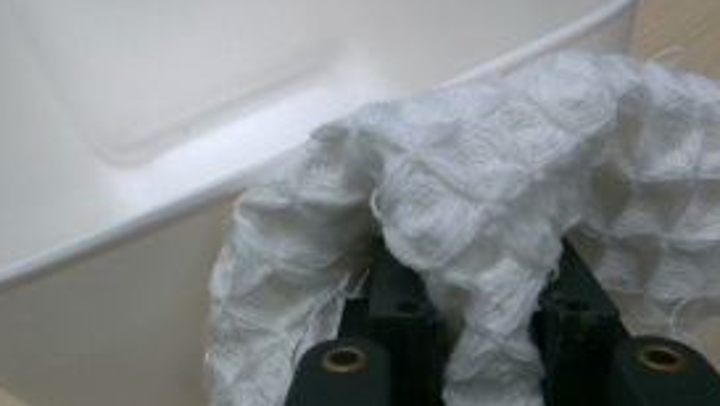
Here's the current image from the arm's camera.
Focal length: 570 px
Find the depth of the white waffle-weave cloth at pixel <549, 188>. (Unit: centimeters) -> 8.2 cm.
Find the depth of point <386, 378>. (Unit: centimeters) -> 6.7 cm or so.
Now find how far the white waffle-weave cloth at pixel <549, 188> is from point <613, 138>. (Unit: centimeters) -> Roughly 1.5 cm in a straight line.
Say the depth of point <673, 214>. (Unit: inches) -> Depth: 3.6 in.
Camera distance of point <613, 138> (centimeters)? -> Approximately 8.6 cm.
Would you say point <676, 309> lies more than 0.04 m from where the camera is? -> yep
